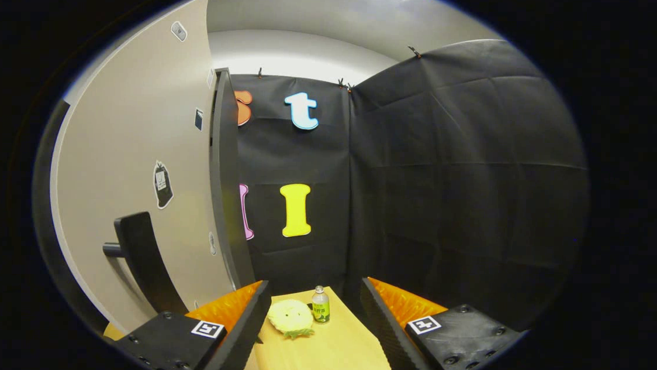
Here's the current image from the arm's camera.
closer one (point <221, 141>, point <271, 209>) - point <221, 141>
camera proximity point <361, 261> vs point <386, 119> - point <386, 119>
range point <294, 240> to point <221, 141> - 76.4 cm
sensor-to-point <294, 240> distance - 97.6 cm
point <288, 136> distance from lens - 96.7 cm
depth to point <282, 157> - 95.4 cm
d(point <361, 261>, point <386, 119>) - 91.6 cm
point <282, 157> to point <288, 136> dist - 13.5 cm
